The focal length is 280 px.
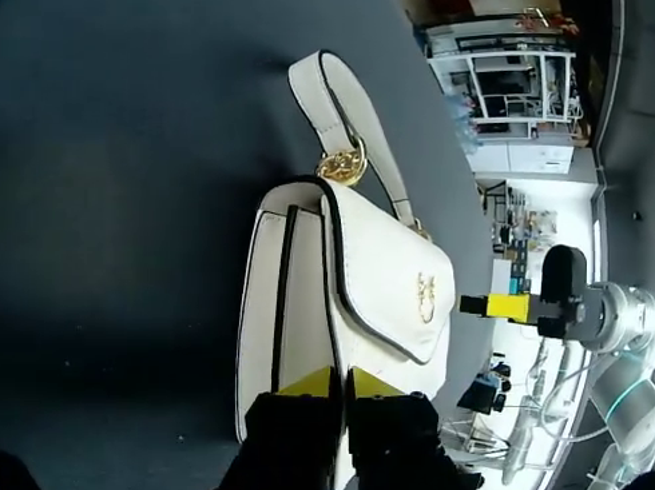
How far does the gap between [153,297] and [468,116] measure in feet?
11.73

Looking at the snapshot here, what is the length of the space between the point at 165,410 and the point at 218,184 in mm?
106

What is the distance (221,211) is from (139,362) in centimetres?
7.6

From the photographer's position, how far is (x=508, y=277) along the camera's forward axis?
1.37m

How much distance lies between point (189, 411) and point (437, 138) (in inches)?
17.77

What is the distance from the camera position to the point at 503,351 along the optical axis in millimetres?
4222

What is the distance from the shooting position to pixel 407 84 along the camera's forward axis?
30.0 centimetres

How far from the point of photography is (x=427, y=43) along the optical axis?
2.68 metres

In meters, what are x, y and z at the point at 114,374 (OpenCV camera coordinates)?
(-0.085, 0.048, 0.079)

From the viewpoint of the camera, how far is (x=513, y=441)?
4.301 ft

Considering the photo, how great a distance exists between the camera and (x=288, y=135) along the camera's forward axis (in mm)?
155

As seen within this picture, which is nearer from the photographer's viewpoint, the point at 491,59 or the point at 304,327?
the point at 304,327

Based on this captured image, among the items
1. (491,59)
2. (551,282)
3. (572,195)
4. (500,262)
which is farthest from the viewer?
(572,195)

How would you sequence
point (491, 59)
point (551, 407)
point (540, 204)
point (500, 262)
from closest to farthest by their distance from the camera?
point (551, 407), point (500, 262), point (491, 59), point (540, 204)

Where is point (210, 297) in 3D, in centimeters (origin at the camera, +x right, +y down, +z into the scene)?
(-5.3, 2.3, 11.9)

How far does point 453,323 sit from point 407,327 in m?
0.46

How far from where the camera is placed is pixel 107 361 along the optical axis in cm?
7.8

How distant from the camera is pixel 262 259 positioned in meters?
0.13

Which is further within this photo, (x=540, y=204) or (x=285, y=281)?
(x=540, y=204)

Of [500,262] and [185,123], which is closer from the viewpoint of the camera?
[185,123]

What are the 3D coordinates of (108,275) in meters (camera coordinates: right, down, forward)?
(-0.081, 0.009, 0.082)

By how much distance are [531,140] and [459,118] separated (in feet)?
5.71

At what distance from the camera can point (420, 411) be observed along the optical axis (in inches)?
2.81
